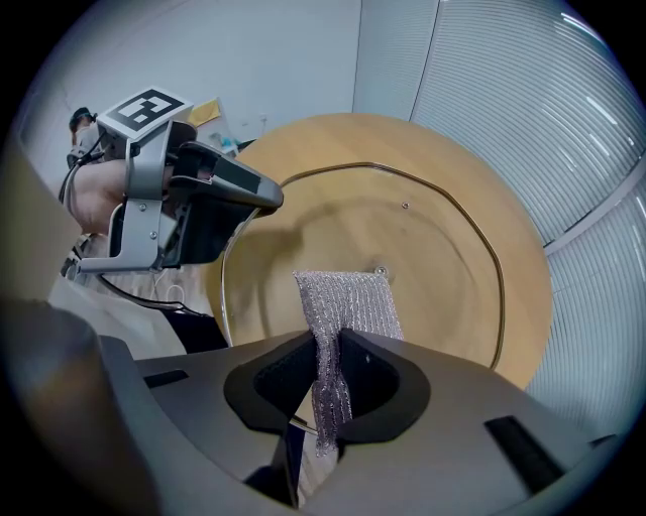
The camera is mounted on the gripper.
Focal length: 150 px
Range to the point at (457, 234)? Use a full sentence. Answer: The point at (457, 234) lies at roughly 9.0 inches from the camera.
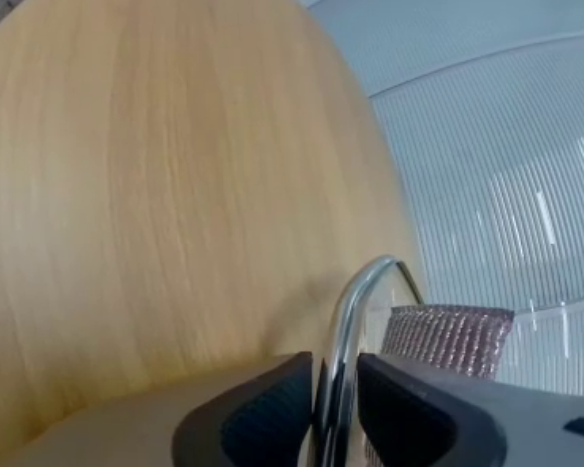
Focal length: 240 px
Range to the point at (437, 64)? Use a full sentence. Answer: The point at (437, 64) lies at roughly 32.3 inches from the camera.
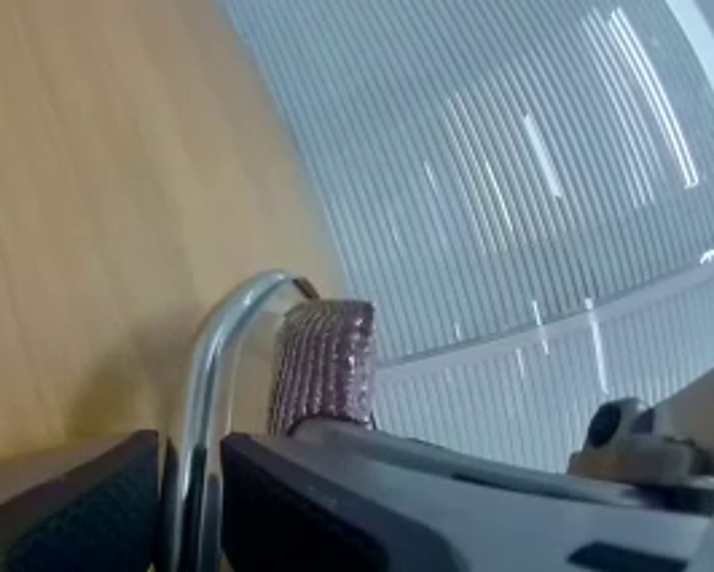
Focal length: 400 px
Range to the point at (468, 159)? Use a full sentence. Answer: The point at (468, 159) lies at roughly 35.2 inches from the camera.
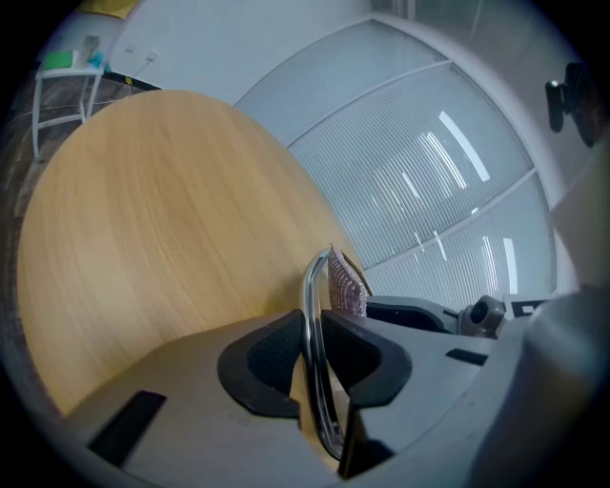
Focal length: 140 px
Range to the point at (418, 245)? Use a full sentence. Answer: The point at (418, 245) lies at roughly 28.6 inches from the camera.
